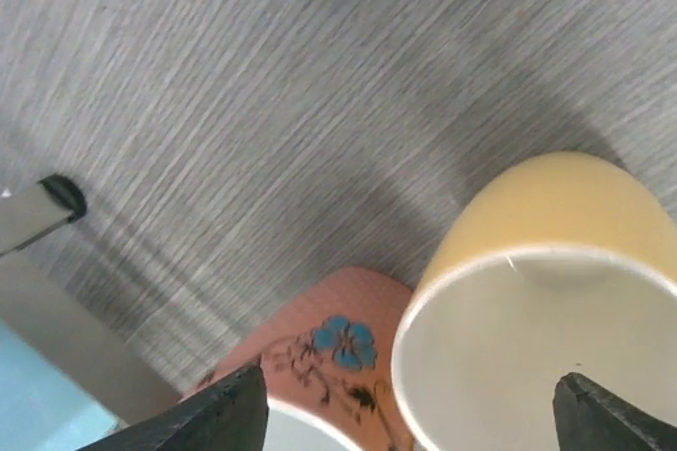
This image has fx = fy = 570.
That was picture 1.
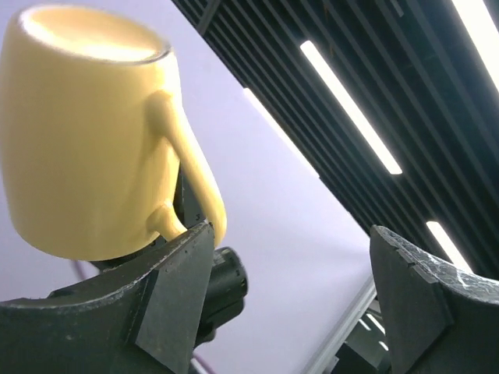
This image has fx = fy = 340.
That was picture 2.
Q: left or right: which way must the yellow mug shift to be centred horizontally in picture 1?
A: left
